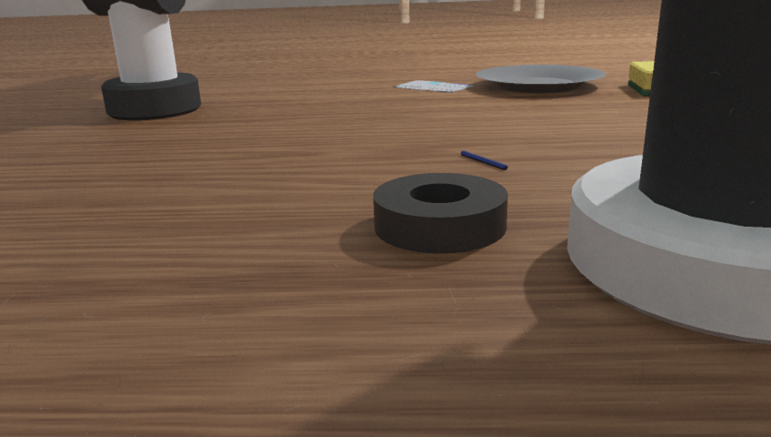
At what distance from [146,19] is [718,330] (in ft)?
1.89

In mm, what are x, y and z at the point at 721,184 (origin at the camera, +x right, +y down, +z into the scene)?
(127, -13, 233)

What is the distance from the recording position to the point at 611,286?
249 mm

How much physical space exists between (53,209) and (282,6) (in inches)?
110.97

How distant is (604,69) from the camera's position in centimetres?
82.8

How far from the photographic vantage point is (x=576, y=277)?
0.899ft

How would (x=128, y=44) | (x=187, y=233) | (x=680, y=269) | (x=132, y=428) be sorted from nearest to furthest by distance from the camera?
1. (x=132, y=428)
2. (x=680, y=269)
3. (x=187, y=233)
4. (x=128, y=44)

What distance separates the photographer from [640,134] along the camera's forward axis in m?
0.50

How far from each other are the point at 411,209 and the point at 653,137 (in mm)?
114

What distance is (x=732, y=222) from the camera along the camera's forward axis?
0.23m

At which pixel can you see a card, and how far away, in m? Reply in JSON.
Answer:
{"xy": [434, 86], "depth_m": 0.742}

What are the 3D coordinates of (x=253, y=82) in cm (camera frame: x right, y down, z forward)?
(-17.8, -18.3, 83.0)

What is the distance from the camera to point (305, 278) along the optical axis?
0.926 ft

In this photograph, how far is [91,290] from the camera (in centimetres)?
27.8

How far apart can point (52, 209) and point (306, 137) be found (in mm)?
213

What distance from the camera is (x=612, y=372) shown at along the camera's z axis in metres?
0.21

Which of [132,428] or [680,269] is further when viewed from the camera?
[680,269]

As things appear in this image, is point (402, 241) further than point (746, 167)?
Yes
